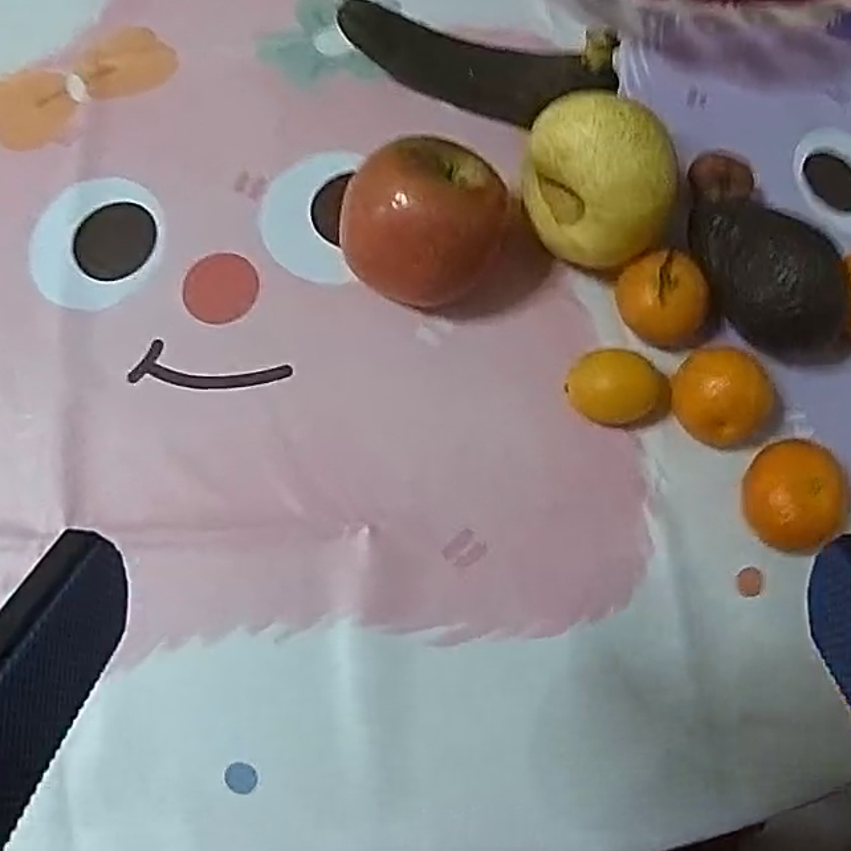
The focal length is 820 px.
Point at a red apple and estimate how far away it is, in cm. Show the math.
Position in the image: (424, 219)
Edges: (347, 184), (502, 262)
Apparent size = √((502 - 347)² + (262 - 184)²) = 174 px
Real size ≈ 6.8 cm
Depth = focal length × real size / apparent size = 820 × 6.8 / 174 = 32.0 cm
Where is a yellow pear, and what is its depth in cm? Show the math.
Position in the image: (599, 179)
Edges: (591, 272), (610, 91)
Apparent size = √((610 - 591)² + (272 - 91)²) = 182 px
Real size ≈ 7.4 cm
Depth = focal length × real size / apparent size = 820 × 7.4 / 182 = 33.3 cm
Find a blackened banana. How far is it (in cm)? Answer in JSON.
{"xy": [464, 60], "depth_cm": 37.1}
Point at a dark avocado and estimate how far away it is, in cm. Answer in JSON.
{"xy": [769, 265], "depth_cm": 31.6}
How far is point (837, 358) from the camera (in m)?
0.353
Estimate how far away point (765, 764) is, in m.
0.275
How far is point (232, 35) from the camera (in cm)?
40.7
